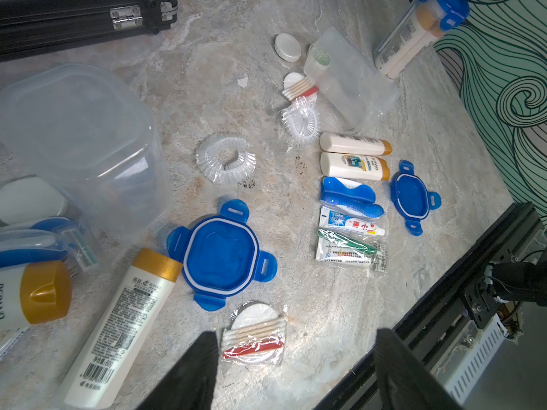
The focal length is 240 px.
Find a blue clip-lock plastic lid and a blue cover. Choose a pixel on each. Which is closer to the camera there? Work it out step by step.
Blue clip-lock plastic lid: pixel (454, 5), depth ~ 36.6 cm
Blue cover: pixel (217, 249), depth ~ 27.0 cm
Comparison: 27.0 < 36.6
Closer: blue cover
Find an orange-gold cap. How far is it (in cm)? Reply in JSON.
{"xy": [45, 282], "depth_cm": 17.2}
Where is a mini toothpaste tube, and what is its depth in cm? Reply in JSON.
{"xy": [332, 219], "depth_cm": 34.8}
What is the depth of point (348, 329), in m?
0.317
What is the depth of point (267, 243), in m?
0.300
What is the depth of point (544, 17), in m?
0.507
